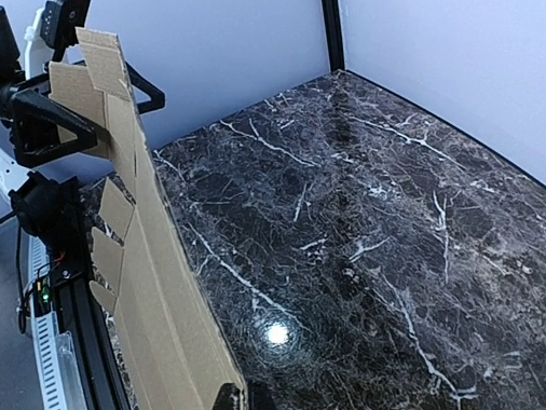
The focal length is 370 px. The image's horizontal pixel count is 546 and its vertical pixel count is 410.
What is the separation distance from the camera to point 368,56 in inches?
32.53

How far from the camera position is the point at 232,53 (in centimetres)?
78.8

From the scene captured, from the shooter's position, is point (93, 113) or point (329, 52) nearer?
point (93, 113)

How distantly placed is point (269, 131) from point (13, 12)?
1.846 ft

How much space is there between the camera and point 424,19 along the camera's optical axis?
0.622 metres

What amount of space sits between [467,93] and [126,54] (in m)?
0.673

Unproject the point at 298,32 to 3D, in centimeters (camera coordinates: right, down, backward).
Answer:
(6.8, -42.5, -84.8)

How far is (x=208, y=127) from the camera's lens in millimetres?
798

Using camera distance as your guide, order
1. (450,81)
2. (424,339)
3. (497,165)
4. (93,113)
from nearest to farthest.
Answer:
1. (93,113)
2. (424,339)
3. (497,165)
4. (450,81)

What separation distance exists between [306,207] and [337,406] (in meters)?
0.306

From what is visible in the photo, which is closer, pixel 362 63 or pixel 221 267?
pixel 221 267

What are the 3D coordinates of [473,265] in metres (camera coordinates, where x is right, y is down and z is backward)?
(0.273, 0.081, -0.450)

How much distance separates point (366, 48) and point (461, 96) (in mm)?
283

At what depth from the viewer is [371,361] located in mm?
388

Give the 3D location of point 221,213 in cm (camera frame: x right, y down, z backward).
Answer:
(-8.4, 1.3, -59.9)

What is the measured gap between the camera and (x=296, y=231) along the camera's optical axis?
546 millimetres

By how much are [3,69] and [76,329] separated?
374 mm

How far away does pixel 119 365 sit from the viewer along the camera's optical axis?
0.424m

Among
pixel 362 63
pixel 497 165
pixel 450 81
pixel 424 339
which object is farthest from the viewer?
pixel 362 63

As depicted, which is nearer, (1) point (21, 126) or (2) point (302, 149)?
(1) point (21, 126)

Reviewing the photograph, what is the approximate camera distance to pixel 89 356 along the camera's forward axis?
0.436 meters

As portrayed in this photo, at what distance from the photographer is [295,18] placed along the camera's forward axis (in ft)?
2.699

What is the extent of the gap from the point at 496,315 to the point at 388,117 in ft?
1.489
